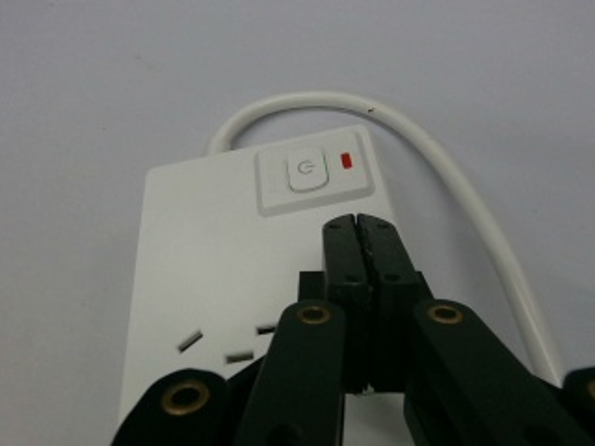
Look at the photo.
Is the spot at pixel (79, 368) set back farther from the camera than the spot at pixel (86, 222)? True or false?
False.
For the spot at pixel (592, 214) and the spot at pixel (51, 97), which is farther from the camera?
The spot at pixel (51, 97).
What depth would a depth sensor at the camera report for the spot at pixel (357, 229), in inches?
Approx. 3.8 in.
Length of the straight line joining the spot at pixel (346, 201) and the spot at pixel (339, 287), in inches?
Approx. 2.3 in.
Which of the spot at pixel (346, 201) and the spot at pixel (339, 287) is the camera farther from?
The spot at pixel (346, 201).
